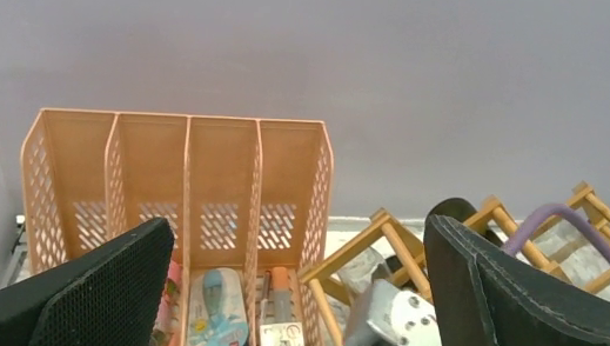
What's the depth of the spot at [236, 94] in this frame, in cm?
about 73.7 cm
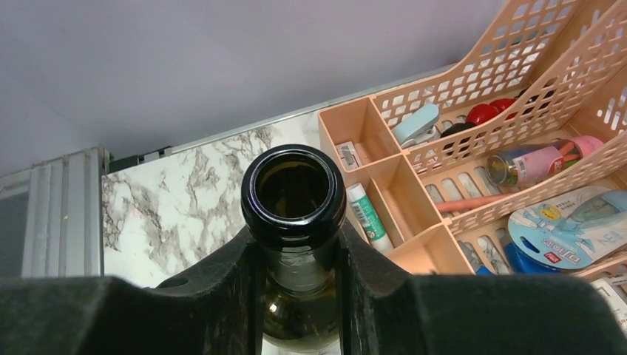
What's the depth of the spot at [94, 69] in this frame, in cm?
about 35.4 cm
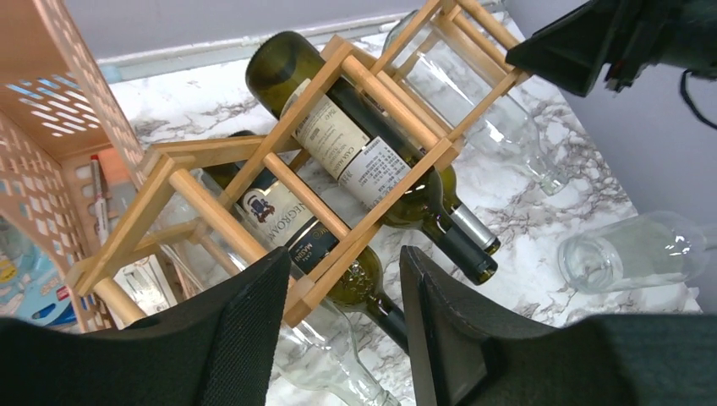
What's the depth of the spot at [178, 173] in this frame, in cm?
about 21.2 cm
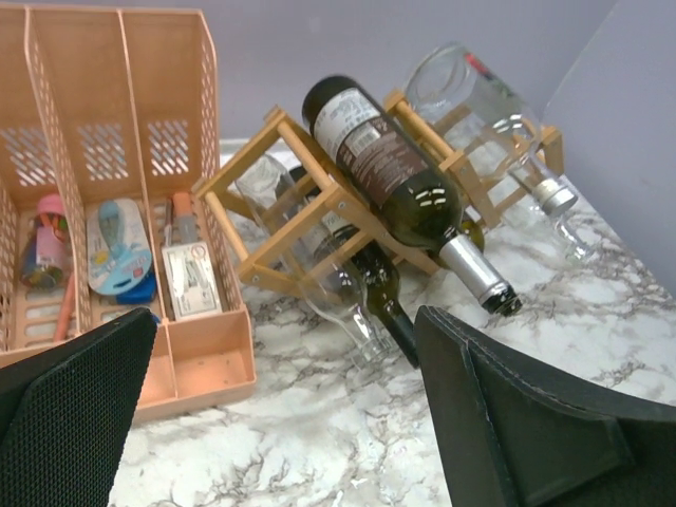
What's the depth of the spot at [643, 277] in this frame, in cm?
about 79.3 cm
